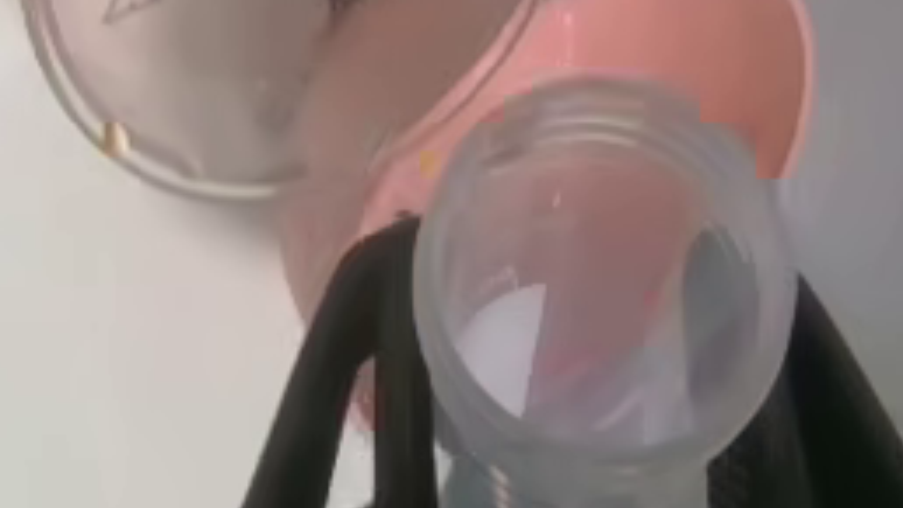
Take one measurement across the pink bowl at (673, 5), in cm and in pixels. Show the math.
True size ≈ 12.7 cm
Edges: (306, 152), (803, 7)
Size in pixels = √((803 - 306)² + (152 - 7)²) = 518 px
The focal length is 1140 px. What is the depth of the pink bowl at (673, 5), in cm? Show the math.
Depth = focal length · true size / size in pixels = 1140 · 12.7 / 518 = 27.9 cm
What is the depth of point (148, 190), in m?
0.282
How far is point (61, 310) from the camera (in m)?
0.287
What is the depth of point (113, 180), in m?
0.273
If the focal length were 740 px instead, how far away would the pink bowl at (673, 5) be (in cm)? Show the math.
Depth = focal length · true size / size in pixels = 740 · 12.7 / 518 = 18.1 cm
